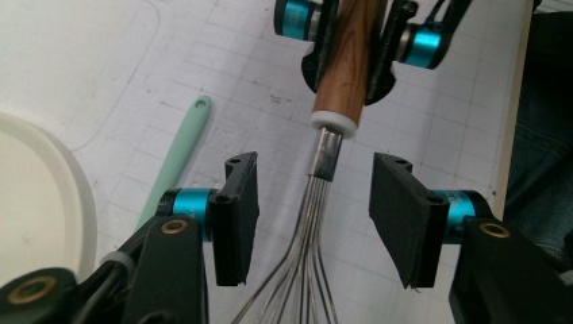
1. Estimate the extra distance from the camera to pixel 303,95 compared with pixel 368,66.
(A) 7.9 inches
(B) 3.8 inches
B
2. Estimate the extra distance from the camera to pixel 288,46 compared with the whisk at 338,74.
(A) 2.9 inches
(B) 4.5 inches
B
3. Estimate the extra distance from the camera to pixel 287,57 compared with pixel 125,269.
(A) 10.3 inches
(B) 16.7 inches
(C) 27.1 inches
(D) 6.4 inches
D
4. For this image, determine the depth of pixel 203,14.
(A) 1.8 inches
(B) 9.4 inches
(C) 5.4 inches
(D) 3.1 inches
B
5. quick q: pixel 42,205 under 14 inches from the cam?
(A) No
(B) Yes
B
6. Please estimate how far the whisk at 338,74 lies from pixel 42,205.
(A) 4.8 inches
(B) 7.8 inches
B
